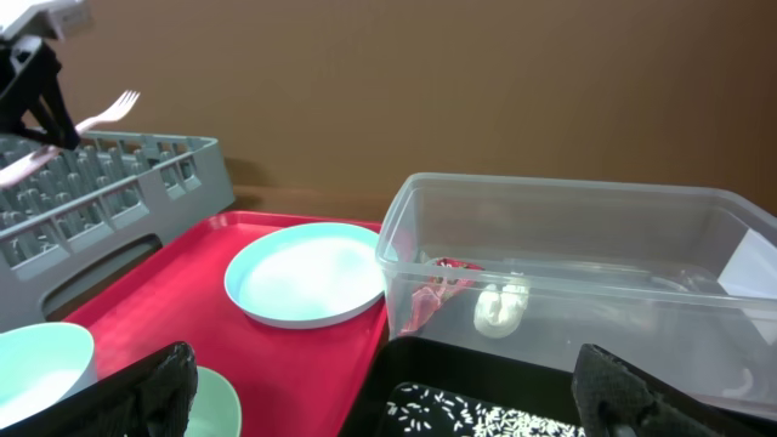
In this image, the depth of the bowl located at (46, 350) is roughly 31 centimeters.
The off-center distance of the bowl located at (46, 350) from the gripper centerline is 27 centimeters left.
Horizontally, the pale slim utensil located at (28, 164) is offset from the gripper to the left.
To line the gripper up with the red wrapper, it needs to move 4 centimeters right.
